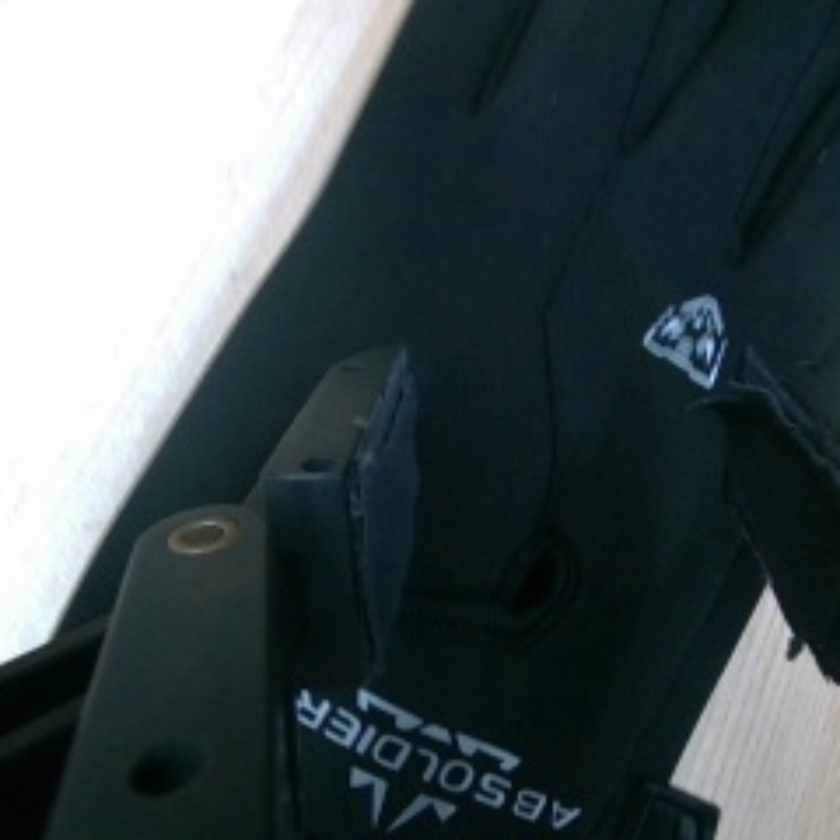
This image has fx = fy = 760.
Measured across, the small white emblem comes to 1.4 centimetres.
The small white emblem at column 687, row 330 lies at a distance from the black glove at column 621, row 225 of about 2.4 centimetres.
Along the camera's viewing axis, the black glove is 14.6 centimetres out.
